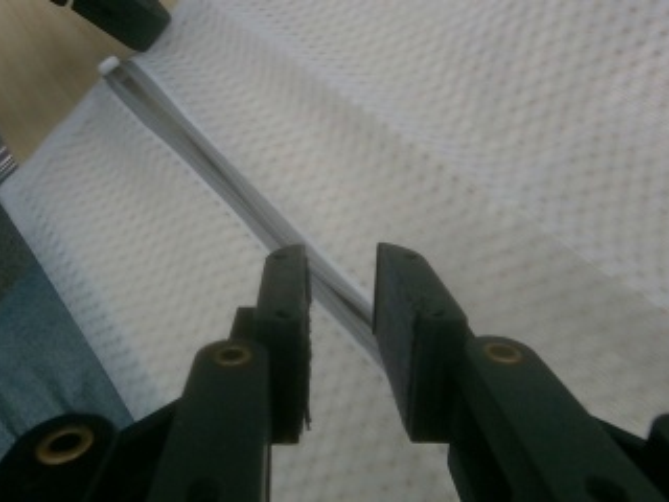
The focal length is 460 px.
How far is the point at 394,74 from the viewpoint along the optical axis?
0.200 metres

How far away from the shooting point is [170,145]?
0.692ft

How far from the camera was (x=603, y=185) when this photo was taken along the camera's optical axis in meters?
0.167

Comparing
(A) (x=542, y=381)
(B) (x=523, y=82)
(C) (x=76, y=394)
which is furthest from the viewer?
(C) (x=76, y=394)

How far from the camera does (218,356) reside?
6.8cm

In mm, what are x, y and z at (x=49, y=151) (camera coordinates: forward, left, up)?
(225, 148, 52)

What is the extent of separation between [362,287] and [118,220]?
0.119 metres

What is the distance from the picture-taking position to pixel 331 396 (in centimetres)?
16.2

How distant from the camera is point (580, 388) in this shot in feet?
0.485

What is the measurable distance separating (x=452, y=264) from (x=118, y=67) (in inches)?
7.81

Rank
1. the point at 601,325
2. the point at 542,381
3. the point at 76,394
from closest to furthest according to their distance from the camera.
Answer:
the point at 542,381
the point at 601,325
the point at 76,394

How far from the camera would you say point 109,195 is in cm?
20.9

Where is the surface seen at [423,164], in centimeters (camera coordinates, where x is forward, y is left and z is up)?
(18.3, -3.5, 3.4)

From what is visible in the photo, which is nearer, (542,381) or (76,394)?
(542,381)

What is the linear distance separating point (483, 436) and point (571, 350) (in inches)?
4.15

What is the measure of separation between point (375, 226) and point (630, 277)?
86mm

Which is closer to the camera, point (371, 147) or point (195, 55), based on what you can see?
point (371, 147)

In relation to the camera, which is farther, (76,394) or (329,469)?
(76,394)

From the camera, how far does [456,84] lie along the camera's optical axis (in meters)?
0.191

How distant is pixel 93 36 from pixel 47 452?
0.263 metres

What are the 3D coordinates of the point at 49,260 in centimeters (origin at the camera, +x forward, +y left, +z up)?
(20.5, 13.5, -0.4)

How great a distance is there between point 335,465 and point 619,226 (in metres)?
0.126

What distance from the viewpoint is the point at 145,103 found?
8.73 inches
